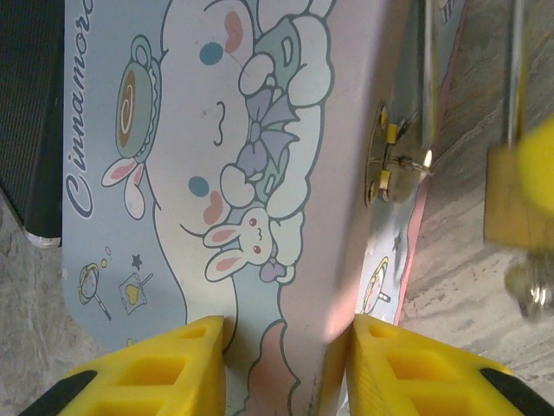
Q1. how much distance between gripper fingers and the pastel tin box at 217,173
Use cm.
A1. 4.7

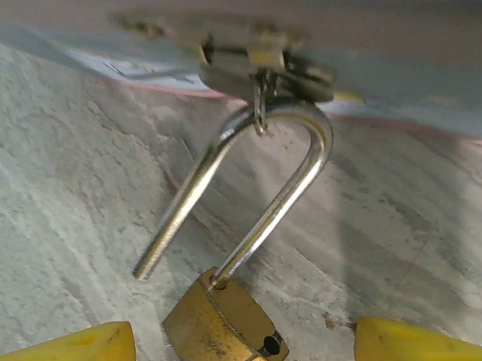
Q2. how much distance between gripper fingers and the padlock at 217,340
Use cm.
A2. 0.8

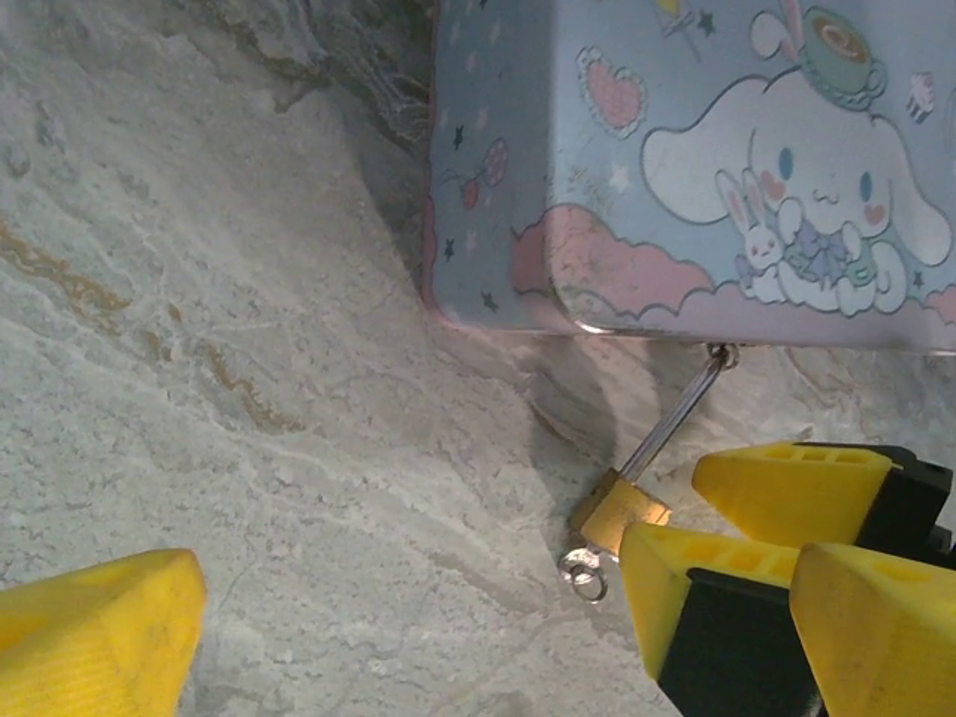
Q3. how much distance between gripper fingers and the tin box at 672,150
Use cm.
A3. 9.9

